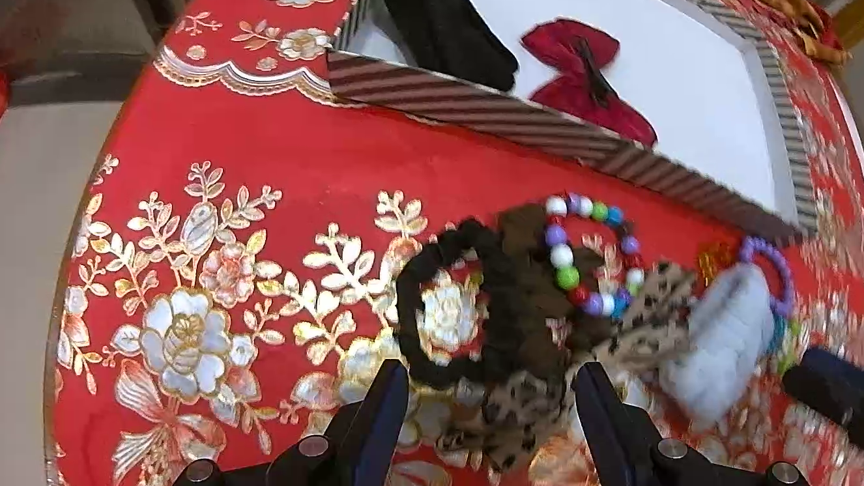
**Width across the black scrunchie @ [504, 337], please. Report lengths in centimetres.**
Best guess: 5.0 centimeters.

